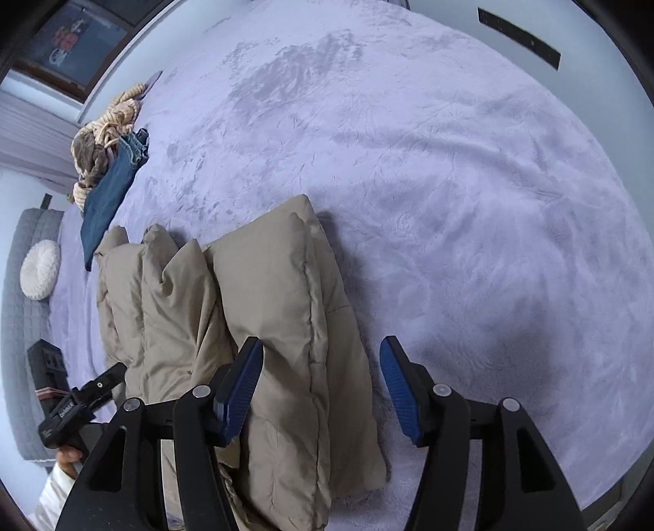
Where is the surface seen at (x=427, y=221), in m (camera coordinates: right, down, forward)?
(0.088, -0.047, 0.190)

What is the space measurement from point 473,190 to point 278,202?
197 mm

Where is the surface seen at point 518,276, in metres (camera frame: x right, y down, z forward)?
(0.152, -0.002, 0.149)

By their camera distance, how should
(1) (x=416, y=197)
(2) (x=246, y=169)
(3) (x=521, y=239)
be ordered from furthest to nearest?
(2) (x=246, y=169) → (1) (x=416, y=197) → (3) (x=521, y=239)

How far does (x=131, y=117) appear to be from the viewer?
692mm

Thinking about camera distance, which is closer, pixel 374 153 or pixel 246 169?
pixel 374 153

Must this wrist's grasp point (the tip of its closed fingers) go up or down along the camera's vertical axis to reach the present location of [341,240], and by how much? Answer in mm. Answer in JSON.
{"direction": "up", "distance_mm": 70}

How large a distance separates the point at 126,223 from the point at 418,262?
0.643m

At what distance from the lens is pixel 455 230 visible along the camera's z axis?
0.178 meters

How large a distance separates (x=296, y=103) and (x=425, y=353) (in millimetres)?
343

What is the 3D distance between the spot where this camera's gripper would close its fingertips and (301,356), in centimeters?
2.7

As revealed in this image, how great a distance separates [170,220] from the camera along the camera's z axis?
357 millimetres

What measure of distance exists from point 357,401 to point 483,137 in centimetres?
25.4

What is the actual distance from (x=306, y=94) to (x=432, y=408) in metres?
0.377

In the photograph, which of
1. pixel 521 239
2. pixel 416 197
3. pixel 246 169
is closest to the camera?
pixel 521 239

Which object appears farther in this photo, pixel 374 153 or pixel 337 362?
pixel 374 153

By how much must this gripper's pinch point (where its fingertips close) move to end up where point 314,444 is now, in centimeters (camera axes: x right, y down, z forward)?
(-0.5, 7.0, 0.8)

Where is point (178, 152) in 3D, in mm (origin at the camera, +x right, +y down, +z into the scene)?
(-280, -249, 396)

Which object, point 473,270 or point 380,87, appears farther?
point 380,87

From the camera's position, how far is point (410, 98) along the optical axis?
0.688ft

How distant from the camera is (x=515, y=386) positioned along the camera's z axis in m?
0.136

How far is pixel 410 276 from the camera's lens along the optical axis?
19.1 centimetres

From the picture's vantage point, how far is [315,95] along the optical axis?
277mm

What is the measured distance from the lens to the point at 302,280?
6.28 inches

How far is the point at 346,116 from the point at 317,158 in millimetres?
66

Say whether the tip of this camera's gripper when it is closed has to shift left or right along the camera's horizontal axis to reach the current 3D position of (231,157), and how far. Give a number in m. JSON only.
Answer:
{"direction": "left", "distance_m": 0.131}

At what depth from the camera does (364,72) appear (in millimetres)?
242
